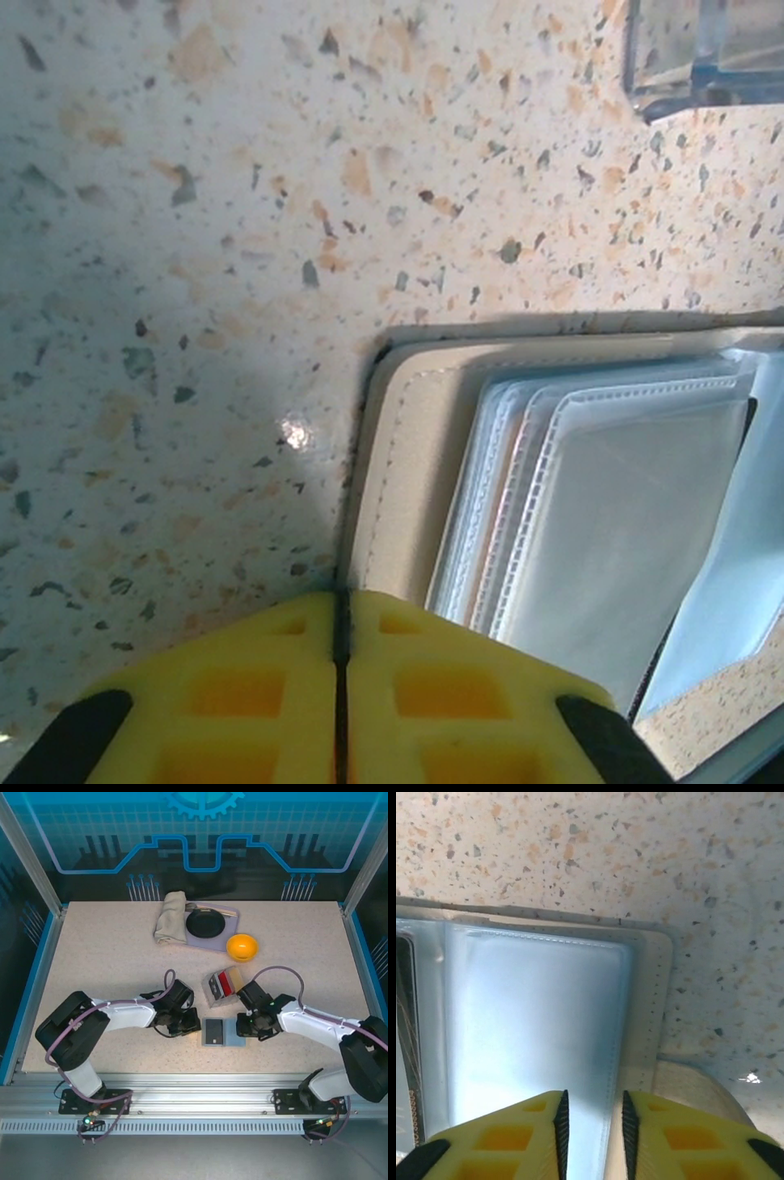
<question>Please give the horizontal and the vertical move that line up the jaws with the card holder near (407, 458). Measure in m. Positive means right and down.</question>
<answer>0.009, -0.025</answer>
